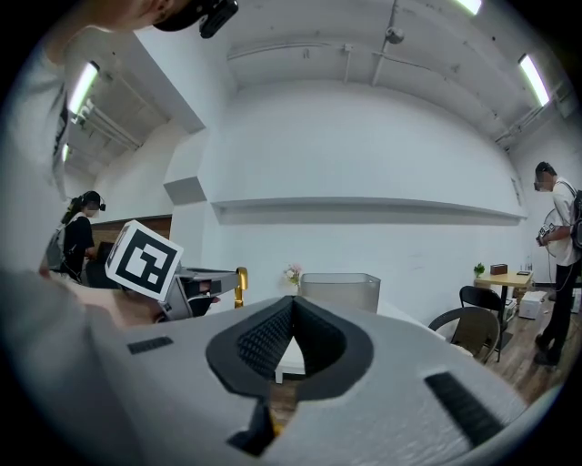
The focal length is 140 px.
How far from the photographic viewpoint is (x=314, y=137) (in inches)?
38.70

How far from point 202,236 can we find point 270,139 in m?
0.938

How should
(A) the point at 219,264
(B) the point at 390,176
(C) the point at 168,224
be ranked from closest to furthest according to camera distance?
(B) the point at 390,176
(A) the point at 219,264
(C) the point at 168,224

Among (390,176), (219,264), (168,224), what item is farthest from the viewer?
(168,224)

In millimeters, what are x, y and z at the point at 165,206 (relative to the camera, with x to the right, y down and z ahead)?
(-1279, -236, 1076)

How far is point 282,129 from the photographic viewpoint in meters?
1.029

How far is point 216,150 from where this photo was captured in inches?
39.82

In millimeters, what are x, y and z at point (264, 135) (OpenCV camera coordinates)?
(-243, -816, 1037)

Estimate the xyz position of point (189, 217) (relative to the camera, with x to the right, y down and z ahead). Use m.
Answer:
(-0.817, -0.100, 0.941)

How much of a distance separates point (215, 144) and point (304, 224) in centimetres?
102.7

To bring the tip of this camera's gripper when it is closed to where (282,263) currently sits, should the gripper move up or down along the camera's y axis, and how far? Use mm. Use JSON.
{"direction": "down", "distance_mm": 198}

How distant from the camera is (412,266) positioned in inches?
35.13

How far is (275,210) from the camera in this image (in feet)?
3.506

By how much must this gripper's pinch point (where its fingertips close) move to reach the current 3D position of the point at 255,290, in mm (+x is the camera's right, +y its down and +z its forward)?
(-280, 417, 878)

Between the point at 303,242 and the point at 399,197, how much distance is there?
31.05 inches

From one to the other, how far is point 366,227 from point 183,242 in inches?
56.75

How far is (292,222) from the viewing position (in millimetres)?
1041

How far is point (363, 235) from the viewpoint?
3.198 feet

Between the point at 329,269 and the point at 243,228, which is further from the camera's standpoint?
the point at 243,228

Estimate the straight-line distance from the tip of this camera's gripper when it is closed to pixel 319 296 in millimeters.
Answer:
514

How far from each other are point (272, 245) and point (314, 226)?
0.348 meters

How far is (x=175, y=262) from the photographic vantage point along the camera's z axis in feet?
0.406

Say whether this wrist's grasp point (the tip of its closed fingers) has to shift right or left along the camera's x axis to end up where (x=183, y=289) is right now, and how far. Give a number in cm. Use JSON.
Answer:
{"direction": "left", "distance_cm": 12.1}

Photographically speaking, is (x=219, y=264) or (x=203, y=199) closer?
(x=203, y=199)

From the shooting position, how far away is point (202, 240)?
0.894 m

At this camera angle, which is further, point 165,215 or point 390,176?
point 165,215

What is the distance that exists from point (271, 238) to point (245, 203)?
332 millimetres
